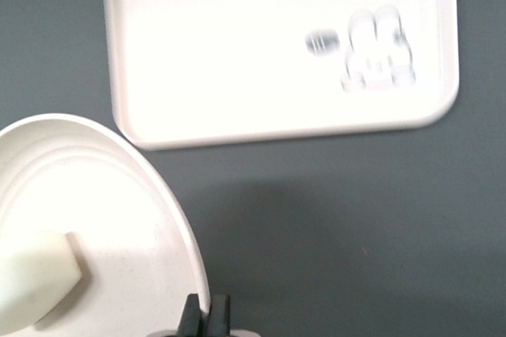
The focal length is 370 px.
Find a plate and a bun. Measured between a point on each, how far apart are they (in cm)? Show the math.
Plate: pixel (108, 180), depth ≈ 18.6 cm
Bun: pixel (17, 281), depth ≈ 17.9 cm
Gap in the image plane ≈ 6.5 cm
Depth gap = 18.6 - 17.9 = 0.7 cm
Straight-line distance = sqrt(gap in the image plane^2 + depth gap^2) = sqrt(6.5^2 + 0.7^2) = 6.5 cm
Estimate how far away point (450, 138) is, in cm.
30.8
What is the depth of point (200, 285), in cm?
15.0
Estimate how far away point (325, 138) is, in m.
0.332
